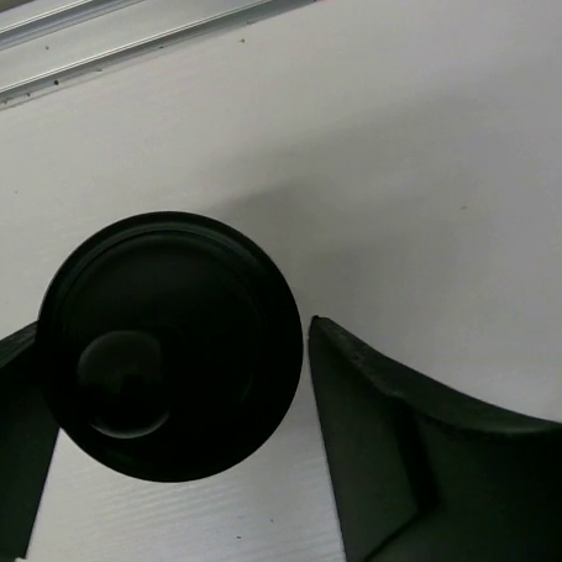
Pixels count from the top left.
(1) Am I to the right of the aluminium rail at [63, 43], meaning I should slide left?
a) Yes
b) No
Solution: a
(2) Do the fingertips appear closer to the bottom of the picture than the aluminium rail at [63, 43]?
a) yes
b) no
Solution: a
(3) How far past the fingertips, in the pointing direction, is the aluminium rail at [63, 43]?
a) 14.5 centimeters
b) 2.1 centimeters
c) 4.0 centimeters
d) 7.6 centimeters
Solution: a
